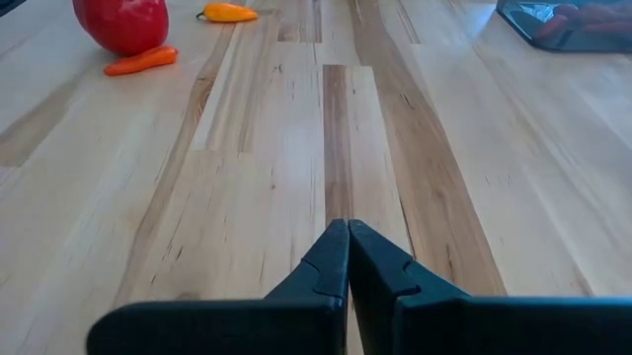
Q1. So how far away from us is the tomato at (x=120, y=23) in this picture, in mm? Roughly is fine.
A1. 238

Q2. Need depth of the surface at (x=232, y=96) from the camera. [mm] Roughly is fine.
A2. 246

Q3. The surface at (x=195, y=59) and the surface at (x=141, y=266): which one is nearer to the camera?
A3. surface at (x=141, y=266)

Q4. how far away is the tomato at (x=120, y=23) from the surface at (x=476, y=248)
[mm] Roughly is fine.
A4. 288

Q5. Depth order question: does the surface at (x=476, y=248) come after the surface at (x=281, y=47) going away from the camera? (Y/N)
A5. N.

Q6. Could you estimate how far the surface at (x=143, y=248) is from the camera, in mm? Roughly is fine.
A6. 159

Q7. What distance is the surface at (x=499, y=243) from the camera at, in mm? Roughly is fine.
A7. 173

